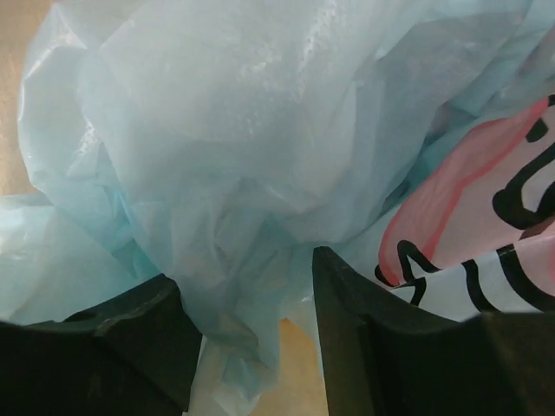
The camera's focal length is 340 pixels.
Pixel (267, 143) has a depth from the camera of 10.5 centimetres.
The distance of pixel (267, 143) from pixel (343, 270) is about 4.7 centimetres.
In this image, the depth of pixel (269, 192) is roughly 11.4 centimetres.
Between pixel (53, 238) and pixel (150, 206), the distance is 5.5 centimetres.
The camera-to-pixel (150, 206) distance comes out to 11.0 centimetres.
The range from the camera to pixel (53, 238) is 13.3 centimetres.
